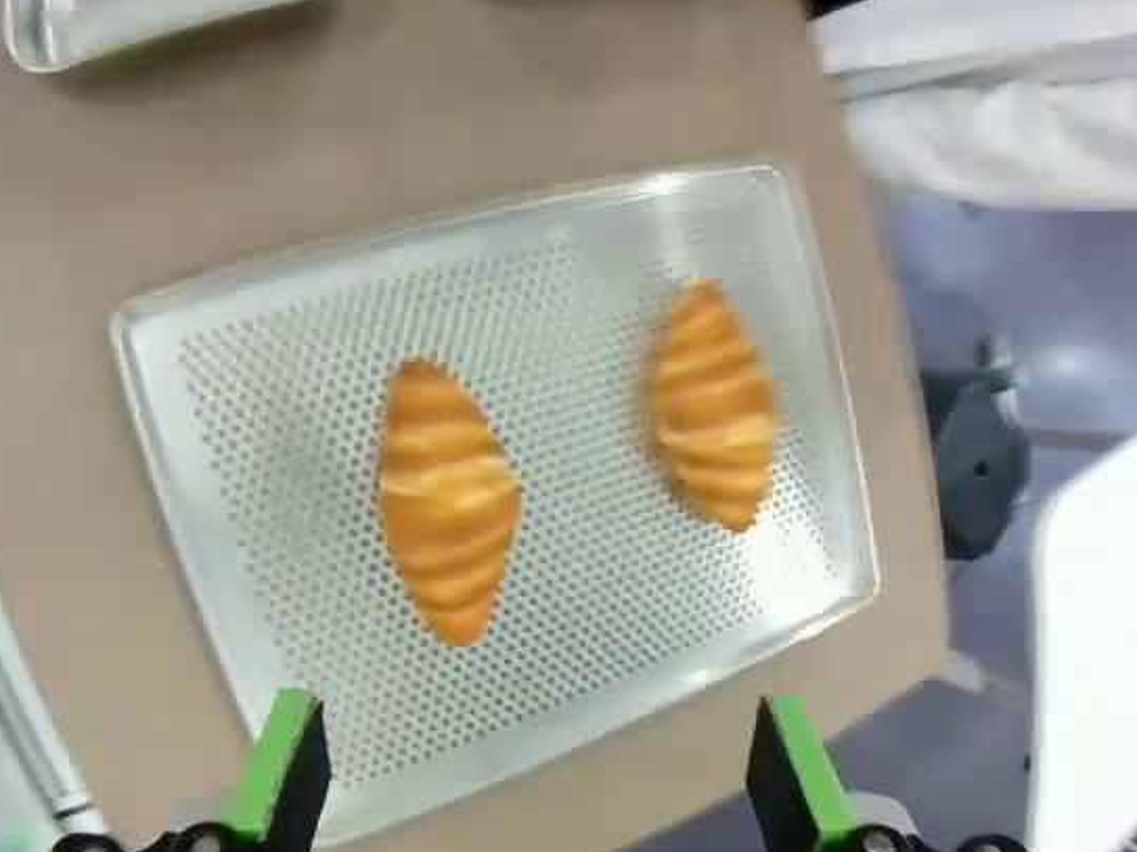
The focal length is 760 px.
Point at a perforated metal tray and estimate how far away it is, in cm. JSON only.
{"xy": [256, 365], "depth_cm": 36.2}
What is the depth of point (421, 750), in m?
0.41
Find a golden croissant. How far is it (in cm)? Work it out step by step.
Position in the image: (447, 480)
Opposite edges: (450, 377), (450, 643)
Size in pixels = 643 - 377 = 266 px
Real size: about 13.5 cm
Depth = focal length * real size / size in pixels = 760 * 13.5 / 266 = 38.6 cm
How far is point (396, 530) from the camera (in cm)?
36.0
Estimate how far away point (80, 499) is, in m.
0.34
